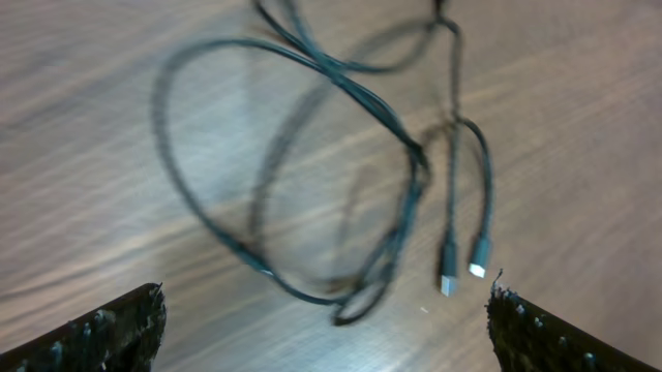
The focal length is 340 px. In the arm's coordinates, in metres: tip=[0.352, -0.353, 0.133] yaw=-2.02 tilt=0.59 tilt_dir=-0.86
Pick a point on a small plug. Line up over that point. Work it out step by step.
Small plug: at (481, 246)
Going straight down, the gripper lands at: (276, 250)
Offset right in the picture ~ 0.160 m
Offset up in the picture ~ 0.002 m
Picture right, in the arm's axes = (cos(yaw), sin(yaw)) = (cos(-2.02), sin(-2.02)) = (-0.434, -0.901)
Picture up, in the arm's axes = (-sin(yaw), cos(yaw)) = (0.901, -0.434)
Move = offset right * picture right + offset up * picture up = 0.160 * (-0.434, -0.901) + 0.002 * (0.901, -0.434) = (-0.068, -0.145) m
New position = tip + move = (0.352, -0.353) + (-0.068, -0.145) = (0.284, -0.498) m
Distance to move = sqrt((-0.068)**2 + (-0.145)**2) = 0.160 m
Lined up already (within 0.02 m)? 0.160 >= 0.02, so no
